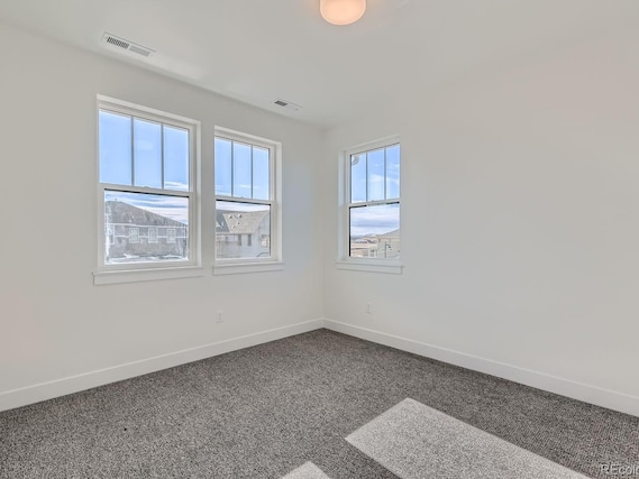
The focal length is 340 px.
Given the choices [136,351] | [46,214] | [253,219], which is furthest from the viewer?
[253,219]

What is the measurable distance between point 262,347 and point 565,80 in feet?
11.7

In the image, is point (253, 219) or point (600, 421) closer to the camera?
point (600, 421)

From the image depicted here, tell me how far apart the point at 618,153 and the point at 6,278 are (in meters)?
4.26

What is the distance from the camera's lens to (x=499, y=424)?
215cm

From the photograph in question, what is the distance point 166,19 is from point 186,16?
0.50ft

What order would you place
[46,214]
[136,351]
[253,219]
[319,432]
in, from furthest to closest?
[253,219]
[136,351]
[46,214]
[319,432]

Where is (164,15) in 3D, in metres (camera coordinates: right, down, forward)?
(-1.01, -1.46, 2.18)

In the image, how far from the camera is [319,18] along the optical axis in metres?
2.24

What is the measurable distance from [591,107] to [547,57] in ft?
1.69

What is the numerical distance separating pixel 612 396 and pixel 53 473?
11.2 feet

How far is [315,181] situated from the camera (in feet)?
14.3

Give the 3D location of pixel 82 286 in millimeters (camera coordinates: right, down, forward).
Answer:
(-1828, 364, 2583)

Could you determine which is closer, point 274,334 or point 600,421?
point 600,421

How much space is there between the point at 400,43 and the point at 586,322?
8.05 feet

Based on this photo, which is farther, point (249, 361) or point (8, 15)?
point (249, 361)

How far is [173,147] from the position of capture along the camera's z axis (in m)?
3.19

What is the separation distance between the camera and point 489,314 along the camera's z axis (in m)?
2.98

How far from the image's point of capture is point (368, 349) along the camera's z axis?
3.61 meters

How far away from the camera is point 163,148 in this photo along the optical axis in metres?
3.12

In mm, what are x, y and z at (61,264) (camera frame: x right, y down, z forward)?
(-1918, 184, 2484)

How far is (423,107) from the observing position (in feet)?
11.1

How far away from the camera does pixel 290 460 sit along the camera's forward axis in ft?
5.90
